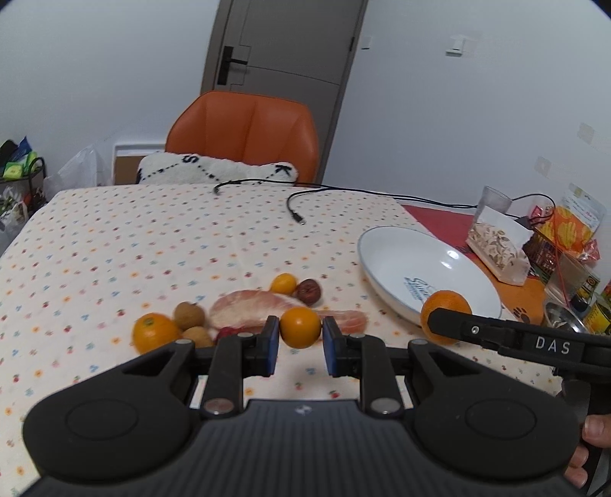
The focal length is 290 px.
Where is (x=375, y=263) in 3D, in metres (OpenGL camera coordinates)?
(0.092, -0.011, -0.356)

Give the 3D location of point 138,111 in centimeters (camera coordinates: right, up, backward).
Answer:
(-93.8, 81.6, -126.7)

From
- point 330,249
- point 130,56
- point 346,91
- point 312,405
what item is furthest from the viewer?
point 346,91

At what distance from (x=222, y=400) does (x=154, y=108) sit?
1723 mm

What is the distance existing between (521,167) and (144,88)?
1.809 metres

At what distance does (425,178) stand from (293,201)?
858 mm

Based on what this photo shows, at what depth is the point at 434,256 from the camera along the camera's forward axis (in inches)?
15.75

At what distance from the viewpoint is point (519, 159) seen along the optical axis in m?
0.703

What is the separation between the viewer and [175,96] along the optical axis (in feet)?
4.311

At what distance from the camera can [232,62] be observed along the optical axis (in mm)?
1305

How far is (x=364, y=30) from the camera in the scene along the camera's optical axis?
135.9 cm

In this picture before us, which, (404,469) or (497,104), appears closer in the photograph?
(404,469)

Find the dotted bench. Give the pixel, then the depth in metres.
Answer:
(153, 245), 0.314 metres

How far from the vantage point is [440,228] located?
0.578 metres

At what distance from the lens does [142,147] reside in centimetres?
138.5

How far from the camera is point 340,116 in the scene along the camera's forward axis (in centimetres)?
170.2

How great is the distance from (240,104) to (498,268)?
859 mm

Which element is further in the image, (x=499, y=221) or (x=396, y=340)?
(x=499, y=221)
